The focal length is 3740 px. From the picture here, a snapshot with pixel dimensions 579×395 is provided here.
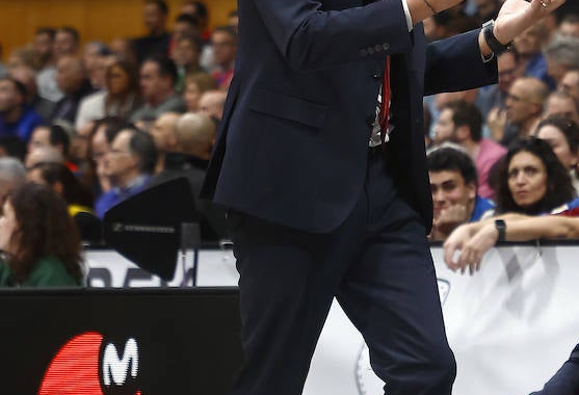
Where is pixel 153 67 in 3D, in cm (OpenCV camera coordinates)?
(-103, -99, 2845)

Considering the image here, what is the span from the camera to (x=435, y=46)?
9.14 m

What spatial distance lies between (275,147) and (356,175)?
21cm

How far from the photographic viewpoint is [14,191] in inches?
630

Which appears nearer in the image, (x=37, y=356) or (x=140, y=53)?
(x=37, y=356)

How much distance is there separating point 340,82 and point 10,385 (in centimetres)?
441

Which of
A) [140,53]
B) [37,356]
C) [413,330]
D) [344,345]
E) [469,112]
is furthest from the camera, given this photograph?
[140,53]

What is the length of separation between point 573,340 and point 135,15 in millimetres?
22822

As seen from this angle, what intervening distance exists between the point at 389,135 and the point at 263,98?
439 millimetres

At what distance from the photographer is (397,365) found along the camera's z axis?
28.0 ft

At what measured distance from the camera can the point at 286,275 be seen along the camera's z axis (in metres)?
8.54

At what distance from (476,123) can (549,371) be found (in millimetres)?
6152

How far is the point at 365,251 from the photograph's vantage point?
875 cm

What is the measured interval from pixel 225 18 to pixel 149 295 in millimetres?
23242

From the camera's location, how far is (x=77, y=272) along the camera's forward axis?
1588 cm

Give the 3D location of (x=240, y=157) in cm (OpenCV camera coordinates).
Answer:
(-11, -9, 852)

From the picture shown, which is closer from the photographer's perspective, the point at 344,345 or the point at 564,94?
the point at 344,345

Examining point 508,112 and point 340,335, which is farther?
point 508,112

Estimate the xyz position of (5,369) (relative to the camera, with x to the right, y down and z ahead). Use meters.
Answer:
(-0.97, 0.59, 12.78)

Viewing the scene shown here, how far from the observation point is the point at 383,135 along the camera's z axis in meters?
8.80

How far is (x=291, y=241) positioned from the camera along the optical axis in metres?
8.56

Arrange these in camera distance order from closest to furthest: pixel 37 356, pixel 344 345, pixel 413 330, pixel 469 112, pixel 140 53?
pixel 413 330 → pixel 37 356 → pixel 344 345 → pixel 469 112 → pixel 140 53

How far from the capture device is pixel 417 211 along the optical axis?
8.85 metres
